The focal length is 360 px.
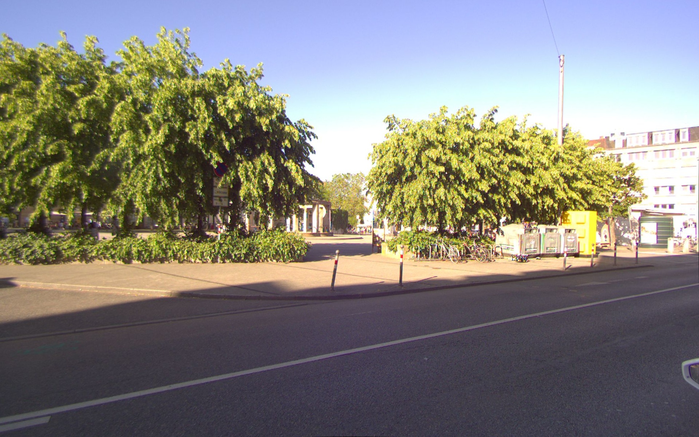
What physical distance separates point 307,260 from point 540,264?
9324 millimetres

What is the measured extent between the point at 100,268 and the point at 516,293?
11585mm

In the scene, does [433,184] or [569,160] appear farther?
[569,160]

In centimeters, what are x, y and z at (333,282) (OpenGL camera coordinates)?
(-49, -155, -942)

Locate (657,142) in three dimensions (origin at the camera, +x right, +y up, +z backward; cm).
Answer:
(5557, 1371, -6521)

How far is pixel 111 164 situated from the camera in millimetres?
12935

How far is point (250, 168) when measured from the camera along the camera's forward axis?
1282cm

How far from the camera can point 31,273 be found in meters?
9.67

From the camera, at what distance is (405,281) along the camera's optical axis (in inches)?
393

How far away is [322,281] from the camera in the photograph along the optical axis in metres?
9.66

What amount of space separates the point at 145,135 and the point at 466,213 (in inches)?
515

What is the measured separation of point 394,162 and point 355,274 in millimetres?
6594

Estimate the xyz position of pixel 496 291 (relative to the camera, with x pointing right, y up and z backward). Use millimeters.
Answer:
(3487, -1642, -8693)

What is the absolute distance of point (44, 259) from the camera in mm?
12110

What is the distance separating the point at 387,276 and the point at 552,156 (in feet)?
46.6

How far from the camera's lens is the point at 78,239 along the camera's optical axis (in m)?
12.3

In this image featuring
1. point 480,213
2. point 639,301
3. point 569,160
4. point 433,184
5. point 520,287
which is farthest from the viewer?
point 569,160

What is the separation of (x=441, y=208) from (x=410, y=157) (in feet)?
8.43

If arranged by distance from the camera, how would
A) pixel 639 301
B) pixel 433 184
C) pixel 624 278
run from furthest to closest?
pixel 433 184 > pixel 624 278 > pixel 639 301

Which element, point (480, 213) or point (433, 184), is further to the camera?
point (480, 213)

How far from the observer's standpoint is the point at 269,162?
13155 millimetres

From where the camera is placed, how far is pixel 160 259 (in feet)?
43.0

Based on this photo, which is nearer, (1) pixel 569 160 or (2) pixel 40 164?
(2) pixel 40 164
